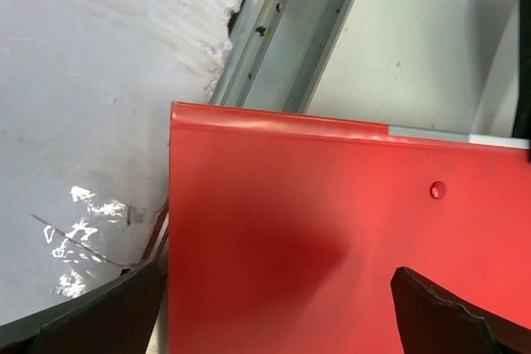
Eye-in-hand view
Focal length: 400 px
**Would you say the red cover @ (298, 213) is less than 6 cm from the gripper's fingertips?
(1) Yes
(2) No**
(1)

